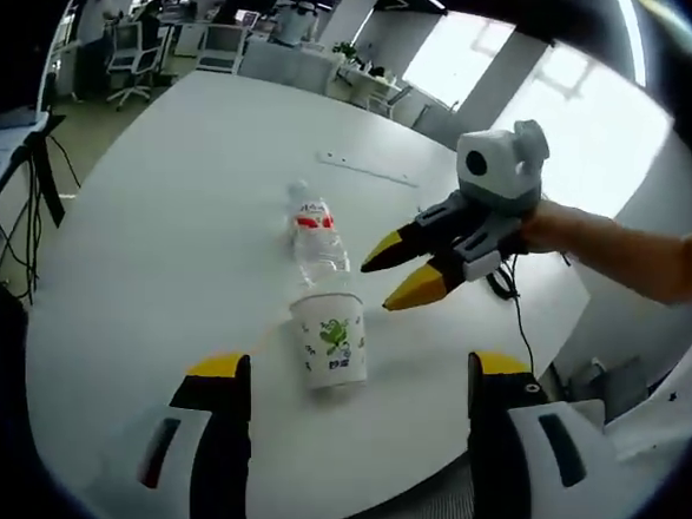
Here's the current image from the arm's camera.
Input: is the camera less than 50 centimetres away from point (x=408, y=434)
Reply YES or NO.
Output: YES
